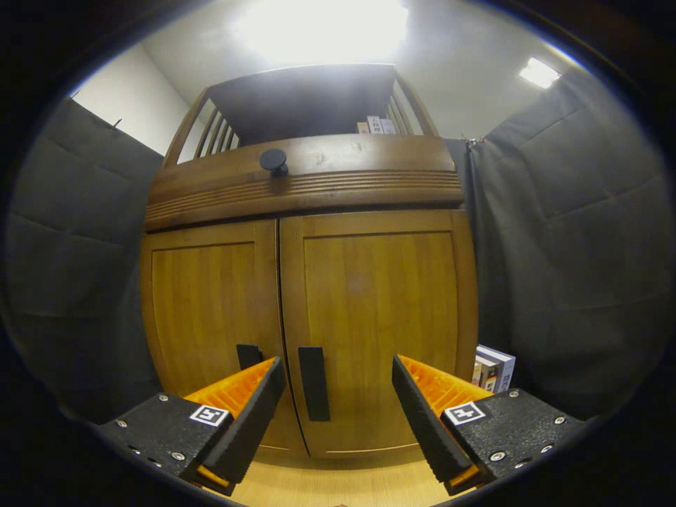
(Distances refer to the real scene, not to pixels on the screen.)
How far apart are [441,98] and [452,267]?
5.016 ft

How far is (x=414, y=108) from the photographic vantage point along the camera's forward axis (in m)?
0.40

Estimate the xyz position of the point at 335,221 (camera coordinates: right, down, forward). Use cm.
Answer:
(-0.3, -4.9, 30.1)

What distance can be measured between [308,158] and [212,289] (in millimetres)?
267

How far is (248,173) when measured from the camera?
0.32 metres

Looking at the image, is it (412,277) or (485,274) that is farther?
(485,274)

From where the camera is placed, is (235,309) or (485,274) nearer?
(235,309)

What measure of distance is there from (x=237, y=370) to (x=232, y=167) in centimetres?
36.3

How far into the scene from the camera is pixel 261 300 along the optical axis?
29.0 centimetres

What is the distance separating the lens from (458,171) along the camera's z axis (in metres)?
1.02

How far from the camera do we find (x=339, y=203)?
305 mm

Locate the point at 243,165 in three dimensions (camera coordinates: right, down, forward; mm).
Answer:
(-153, -164, 320)

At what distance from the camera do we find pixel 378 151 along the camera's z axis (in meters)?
0.33

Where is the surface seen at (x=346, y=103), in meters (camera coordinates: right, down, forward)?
(0.027, -0.546, 0.577)

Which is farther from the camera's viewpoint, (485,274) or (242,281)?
(485,274)

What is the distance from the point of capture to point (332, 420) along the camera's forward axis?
259 millimetres

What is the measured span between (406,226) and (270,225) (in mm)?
189

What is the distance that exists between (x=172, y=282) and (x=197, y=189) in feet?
0.58

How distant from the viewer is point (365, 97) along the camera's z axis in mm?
548

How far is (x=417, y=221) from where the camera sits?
0.30 m

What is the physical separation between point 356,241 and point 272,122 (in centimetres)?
65.1
